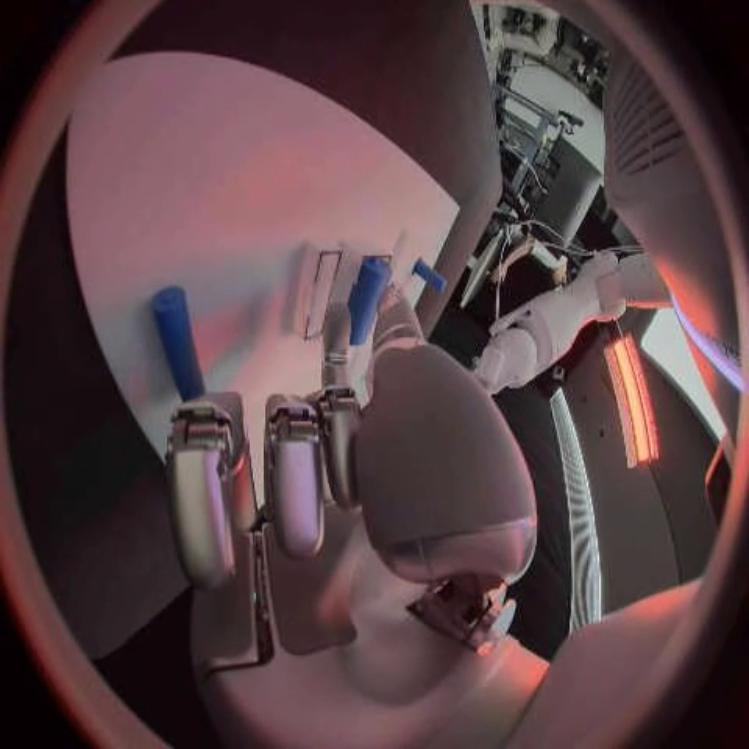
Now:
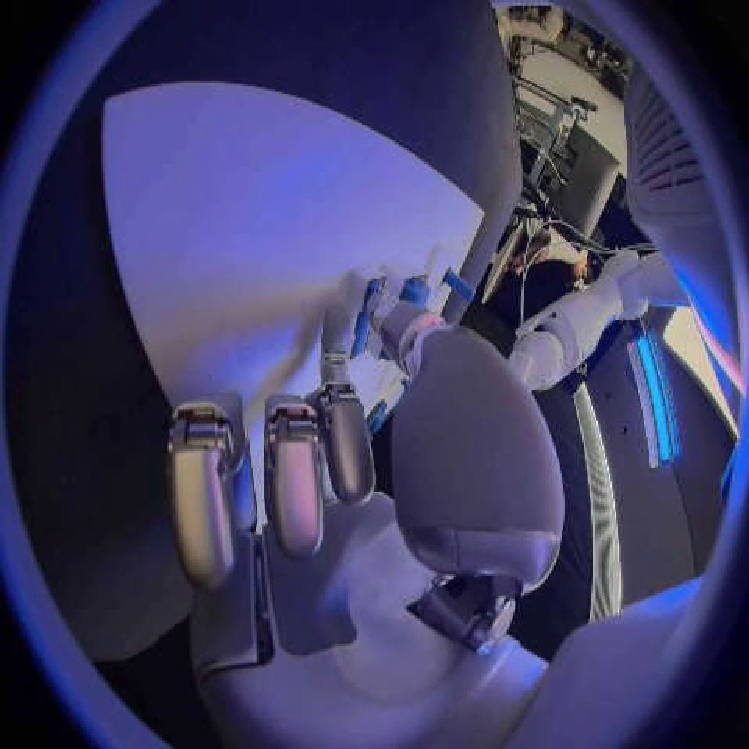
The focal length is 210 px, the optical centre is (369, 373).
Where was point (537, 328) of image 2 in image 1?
[511, 326]
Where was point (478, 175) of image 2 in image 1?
[452, 166]
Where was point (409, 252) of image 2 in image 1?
[374, 233]
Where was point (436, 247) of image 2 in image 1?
[405, 233]
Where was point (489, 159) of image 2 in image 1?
[465, 153]
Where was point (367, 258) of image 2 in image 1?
[326, 232]
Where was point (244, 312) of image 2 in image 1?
[190, 274]
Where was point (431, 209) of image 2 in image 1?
[399, 192]
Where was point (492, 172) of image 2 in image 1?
[468, 167]
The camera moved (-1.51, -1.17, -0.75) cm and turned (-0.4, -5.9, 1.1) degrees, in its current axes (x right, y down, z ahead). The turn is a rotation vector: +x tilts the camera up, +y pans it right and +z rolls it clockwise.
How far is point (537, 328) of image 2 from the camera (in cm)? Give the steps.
In image 1: (511, 326)
Lens distortion: too large to triangulate
Depth ≈ 32.1 cm
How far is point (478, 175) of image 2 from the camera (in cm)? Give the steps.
In image 1: (452, 166)
Lens distortion: too large to triangulate
Depth ≈ 18.7 cm
